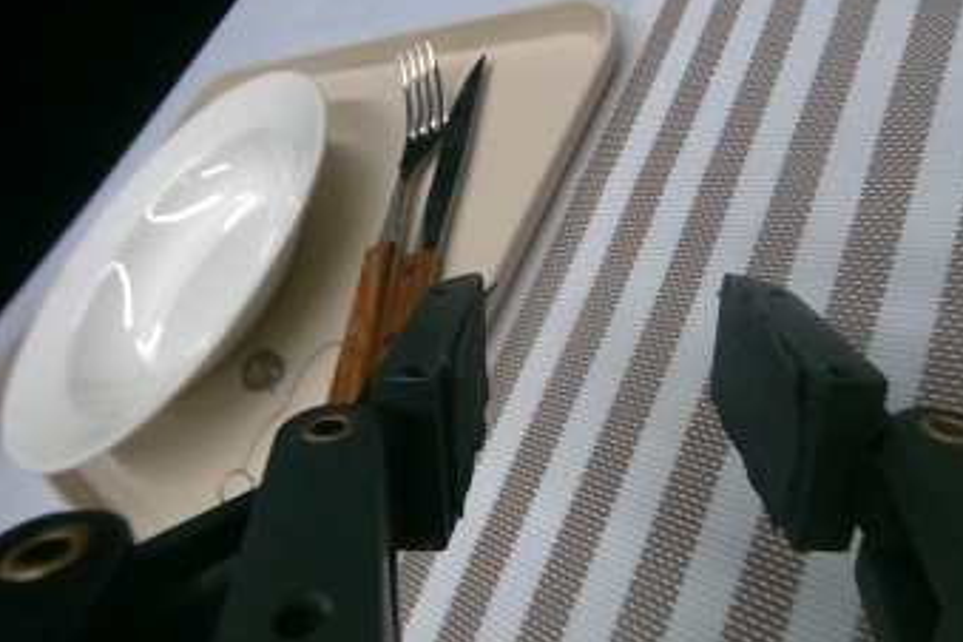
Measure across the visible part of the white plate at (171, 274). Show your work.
Actual size ≈ 19.7 cm
Opposite edges: (18, 465), (317, 92)
Size in the image = √((317 - 18)² + (465 - 92)²) = 478 px
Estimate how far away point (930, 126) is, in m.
0.156
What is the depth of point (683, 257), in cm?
17.6
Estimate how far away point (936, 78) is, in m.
0.161
